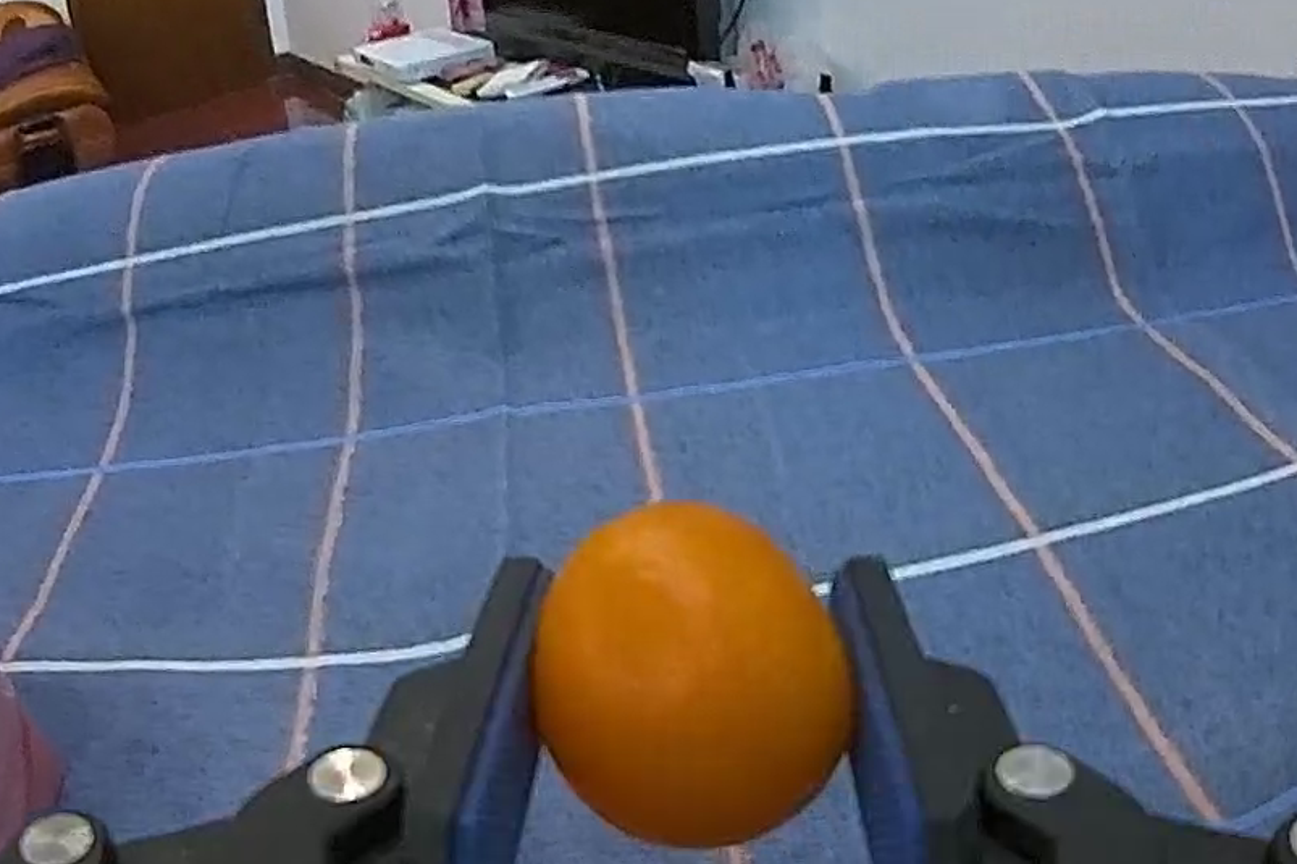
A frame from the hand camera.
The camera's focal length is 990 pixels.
Input: What's the minimum gripper opening that fits around the orange located at x=687, y=664?
Output: 0.032m
Input: Depth of the orange located at x=687, y=664 from the viewer?
Output: 0.092m
